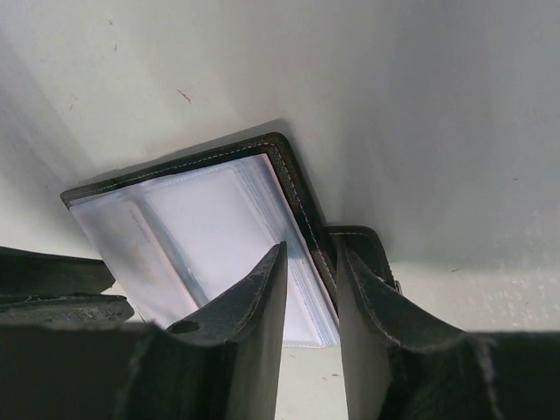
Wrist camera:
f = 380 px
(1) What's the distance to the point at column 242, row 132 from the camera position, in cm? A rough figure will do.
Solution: 14
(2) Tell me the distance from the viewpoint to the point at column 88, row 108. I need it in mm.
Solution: 179
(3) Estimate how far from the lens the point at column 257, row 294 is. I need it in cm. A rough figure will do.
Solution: 10
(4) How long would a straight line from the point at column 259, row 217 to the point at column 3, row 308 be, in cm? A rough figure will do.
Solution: 12
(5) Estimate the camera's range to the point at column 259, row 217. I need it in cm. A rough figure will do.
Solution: 15
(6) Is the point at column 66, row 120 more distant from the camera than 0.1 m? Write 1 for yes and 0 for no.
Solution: 1
